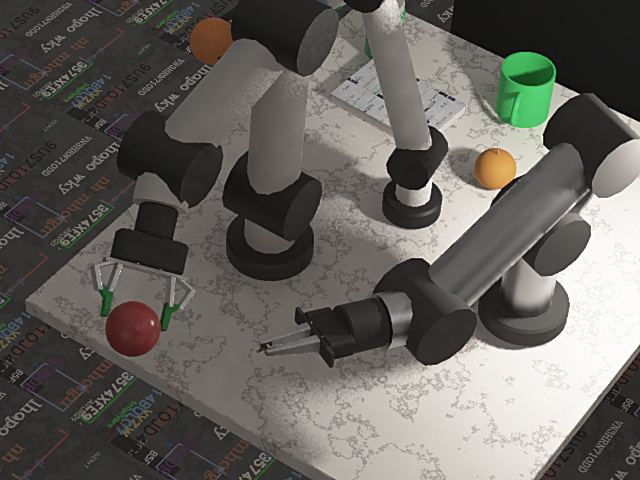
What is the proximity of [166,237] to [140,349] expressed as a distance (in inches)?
6.38

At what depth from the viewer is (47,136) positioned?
4.39 m

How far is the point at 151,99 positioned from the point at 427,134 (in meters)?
1.65

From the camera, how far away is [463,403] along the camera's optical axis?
2.80 meters

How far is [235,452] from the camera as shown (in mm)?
3791

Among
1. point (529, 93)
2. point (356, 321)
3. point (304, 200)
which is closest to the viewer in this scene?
point (356, 321)

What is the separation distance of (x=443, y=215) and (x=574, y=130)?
40.9 centimetres

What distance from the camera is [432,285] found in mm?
2662

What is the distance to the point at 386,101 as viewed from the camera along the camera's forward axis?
2.91 m

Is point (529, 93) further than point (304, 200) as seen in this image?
Yes

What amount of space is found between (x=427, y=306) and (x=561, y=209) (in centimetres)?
24.1

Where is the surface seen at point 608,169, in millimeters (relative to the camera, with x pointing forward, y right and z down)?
(2694, 400, -98)

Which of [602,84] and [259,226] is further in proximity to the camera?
[602,84]

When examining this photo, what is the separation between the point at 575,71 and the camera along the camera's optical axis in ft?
12.31

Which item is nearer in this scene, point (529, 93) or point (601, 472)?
point (529, 93)

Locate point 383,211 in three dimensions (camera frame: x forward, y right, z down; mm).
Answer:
(3056, 100, -45)

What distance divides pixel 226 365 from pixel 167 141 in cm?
35.2

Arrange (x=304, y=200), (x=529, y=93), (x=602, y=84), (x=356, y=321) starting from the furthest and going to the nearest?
(x=602, y=84) → (x=529, y=93) → (x=304, y=200) → (x=356, y=321)

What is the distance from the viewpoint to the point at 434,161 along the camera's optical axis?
2964 mm

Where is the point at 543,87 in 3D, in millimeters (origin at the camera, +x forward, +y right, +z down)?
(3166, 364, -249)

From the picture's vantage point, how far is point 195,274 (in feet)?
9.68

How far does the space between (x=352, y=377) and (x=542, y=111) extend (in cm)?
64.9

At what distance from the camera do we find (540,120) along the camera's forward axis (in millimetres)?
3223
